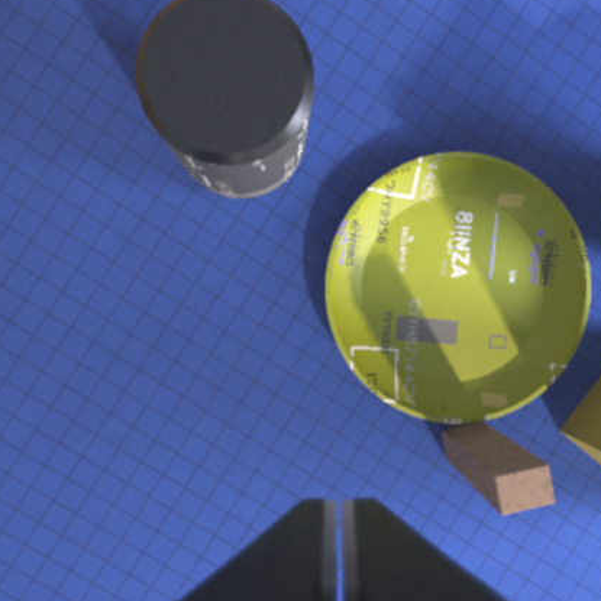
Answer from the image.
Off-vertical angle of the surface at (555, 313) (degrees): 54
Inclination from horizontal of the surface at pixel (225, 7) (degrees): 0
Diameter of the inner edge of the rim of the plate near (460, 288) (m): 0.149
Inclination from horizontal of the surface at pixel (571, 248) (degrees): 46
